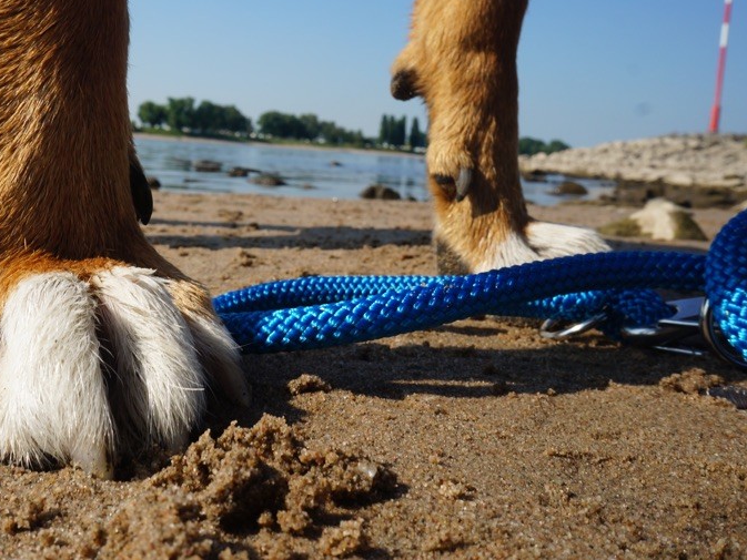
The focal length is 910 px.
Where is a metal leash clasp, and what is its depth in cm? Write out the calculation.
Position in the image: (665, 334)
Edge pixels: (543, 325), (725, 336)
Size in the image = sqrt((725 - 543)**2 + (336 - 325)**2) = 182 px
Actual size ~ 8.5 cm
Distance from the camera = focal length * actual size / size in the image = 910 * 8.5 / 182 = 42.5 cm
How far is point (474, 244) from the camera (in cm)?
48.6
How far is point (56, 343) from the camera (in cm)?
31.6
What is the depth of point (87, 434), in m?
0.306
